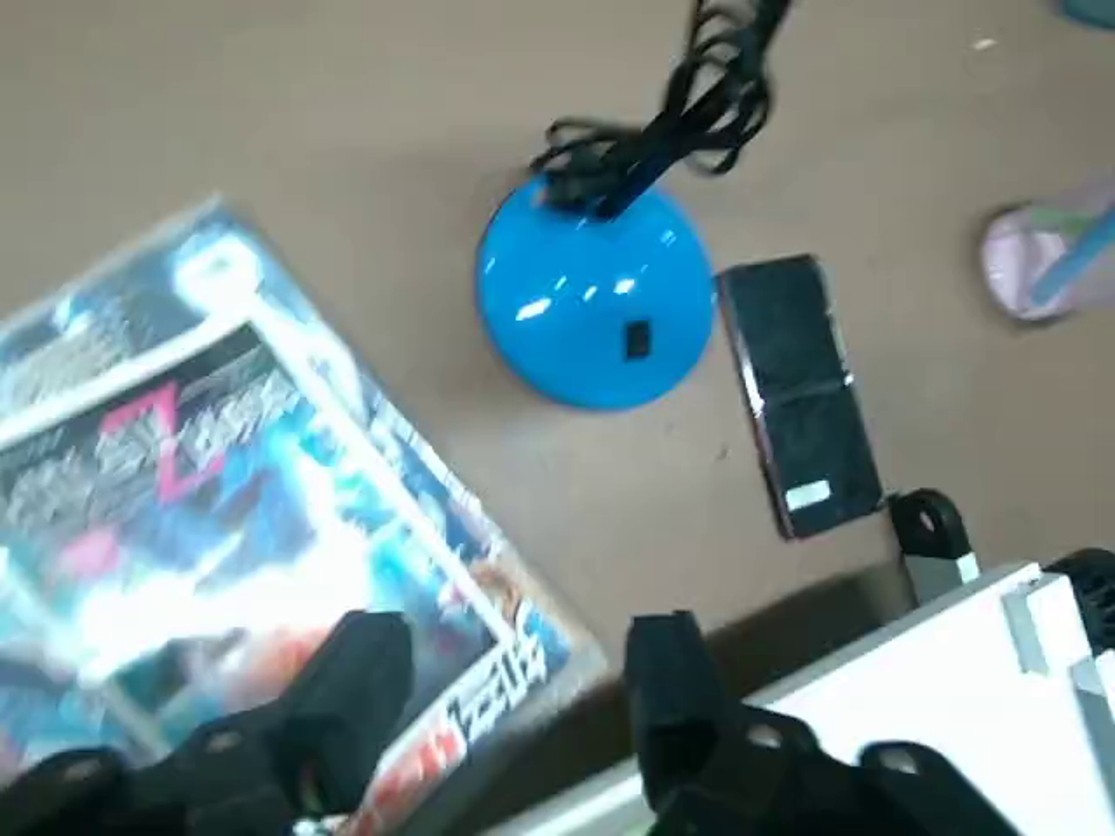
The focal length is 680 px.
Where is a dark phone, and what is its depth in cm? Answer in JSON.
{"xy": [810, 434], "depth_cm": 41.7}
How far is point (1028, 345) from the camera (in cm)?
49.8
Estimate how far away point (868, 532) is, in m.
0.429
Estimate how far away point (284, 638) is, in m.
0.295
